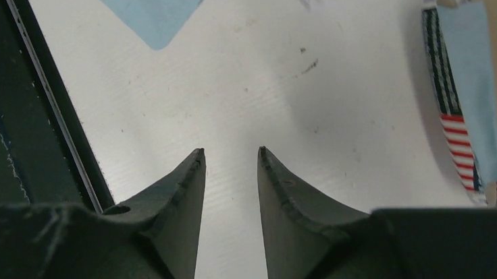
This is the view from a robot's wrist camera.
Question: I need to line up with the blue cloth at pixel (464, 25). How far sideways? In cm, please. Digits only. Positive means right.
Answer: 16.8

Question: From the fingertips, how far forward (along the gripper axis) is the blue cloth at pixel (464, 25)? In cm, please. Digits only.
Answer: 10.3

